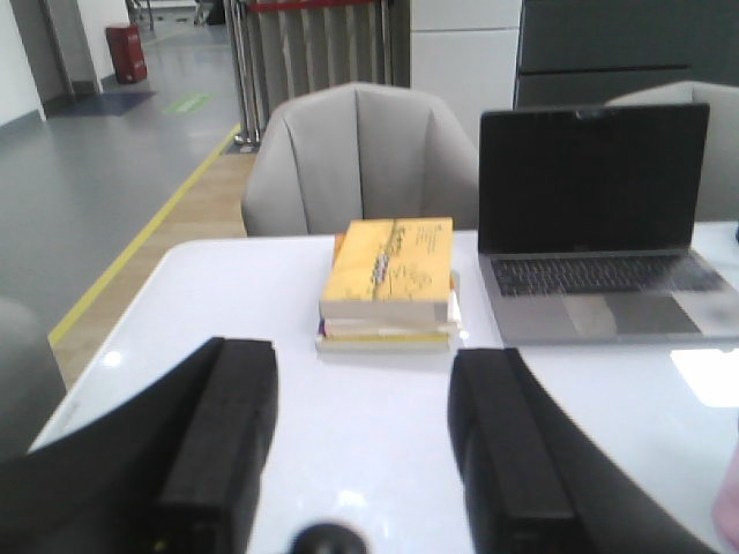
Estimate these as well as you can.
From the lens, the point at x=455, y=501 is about forty-seven centimetres away.
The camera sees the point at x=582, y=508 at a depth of seven centimetres.
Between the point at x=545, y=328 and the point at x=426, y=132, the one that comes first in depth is the point at x=545, y=328.
